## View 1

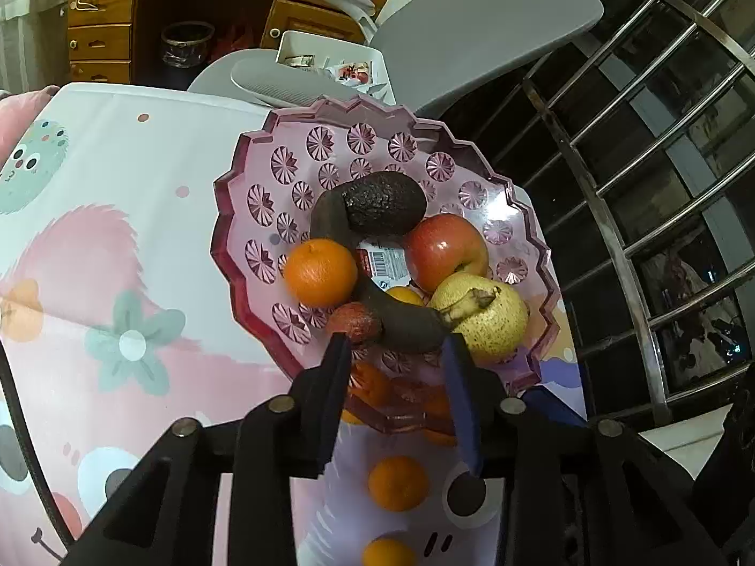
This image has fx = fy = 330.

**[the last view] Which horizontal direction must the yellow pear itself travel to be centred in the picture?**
left

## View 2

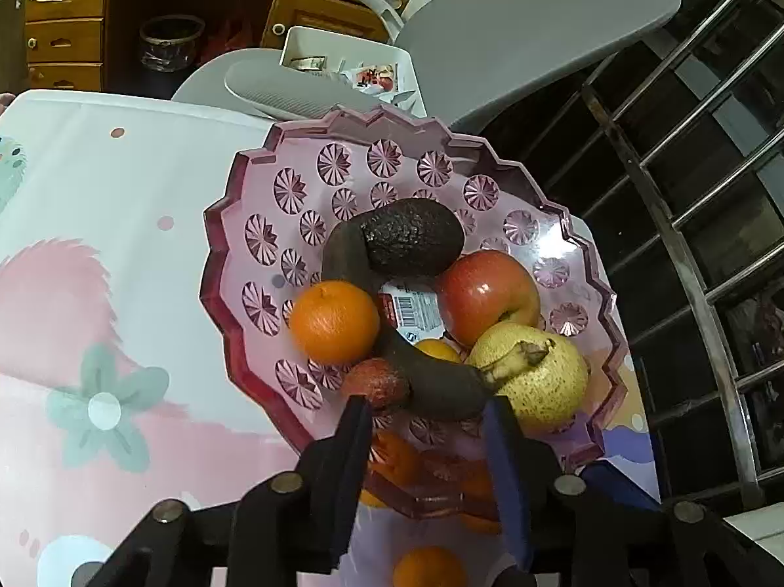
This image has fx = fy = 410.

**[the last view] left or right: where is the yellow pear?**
right

